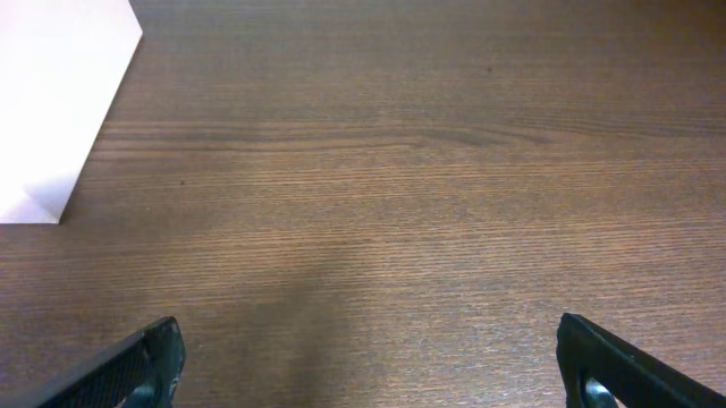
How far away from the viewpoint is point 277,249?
0.212 metres

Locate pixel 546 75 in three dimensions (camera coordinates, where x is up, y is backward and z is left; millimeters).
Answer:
(111, -318, -162)

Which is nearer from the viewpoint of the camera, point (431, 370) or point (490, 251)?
point (431, 370)

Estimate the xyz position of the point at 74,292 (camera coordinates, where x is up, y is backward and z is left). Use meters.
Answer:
(-0.047, -0.191, 0.150)

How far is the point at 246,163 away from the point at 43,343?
0.460ft

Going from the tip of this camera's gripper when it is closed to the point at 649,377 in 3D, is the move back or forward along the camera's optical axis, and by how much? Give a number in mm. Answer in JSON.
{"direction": "back", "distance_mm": 33}

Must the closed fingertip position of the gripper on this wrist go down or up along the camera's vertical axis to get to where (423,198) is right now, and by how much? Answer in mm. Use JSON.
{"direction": "up", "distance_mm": 37}

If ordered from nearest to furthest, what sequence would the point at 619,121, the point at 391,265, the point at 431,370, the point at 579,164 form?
the point at 431,370 < the point at 391,265 < the point at 579,164 < the point at 619,121

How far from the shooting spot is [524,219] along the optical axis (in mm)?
235

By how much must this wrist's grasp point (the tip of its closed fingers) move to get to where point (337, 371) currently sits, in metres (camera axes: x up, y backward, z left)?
(-0.047, -0.084, 0.011)

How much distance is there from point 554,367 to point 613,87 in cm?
25.4

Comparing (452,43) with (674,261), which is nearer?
(674,261)

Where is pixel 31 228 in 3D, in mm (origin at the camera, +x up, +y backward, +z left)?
(-15, -209, 189)

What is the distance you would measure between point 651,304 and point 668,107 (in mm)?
192

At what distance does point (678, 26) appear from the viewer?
1.239ft

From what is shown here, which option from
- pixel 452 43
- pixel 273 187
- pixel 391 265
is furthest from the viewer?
pixel 452 43

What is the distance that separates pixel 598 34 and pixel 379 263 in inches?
13.23

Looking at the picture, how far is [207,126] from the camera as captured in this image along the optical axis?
0.856ft

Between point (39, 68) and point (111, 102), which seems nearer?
point (39, 68)

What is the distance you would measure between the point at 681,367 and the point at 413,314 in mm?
141

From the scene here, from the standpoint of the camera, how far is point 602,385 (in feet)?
0.244

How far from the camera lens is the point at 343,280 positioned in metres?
0.205

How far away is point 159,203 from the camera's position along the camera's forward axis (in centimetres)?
22.4

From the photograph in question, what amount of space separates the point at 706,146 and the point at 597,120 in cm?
8.2

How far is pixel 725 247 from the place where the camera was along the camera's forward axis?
232 mm

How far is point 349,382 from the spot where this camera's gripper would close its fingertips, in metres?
0.097

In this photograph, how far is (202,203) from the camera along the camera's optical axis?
0.741 ft
